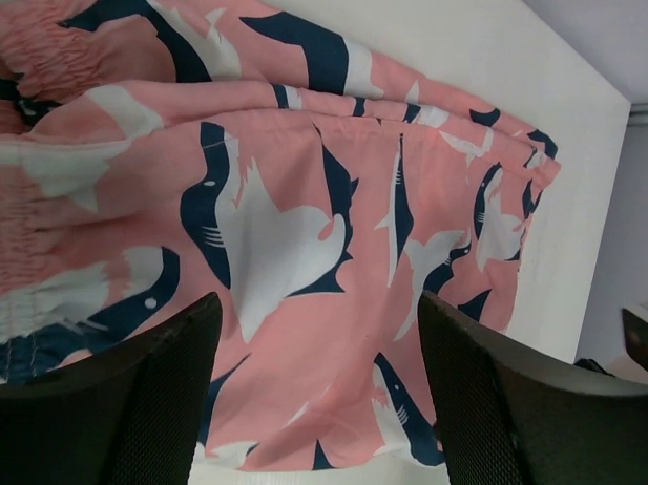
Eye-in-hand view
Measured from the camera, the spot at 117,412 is seven centimetres away.
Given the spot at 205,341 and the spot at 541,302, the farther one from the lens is the spot at 541,302.
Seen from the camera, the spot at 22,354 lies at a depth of thirteen centimetres.
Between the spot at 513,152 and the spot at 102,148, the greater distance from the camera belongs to the spot at 513,152.
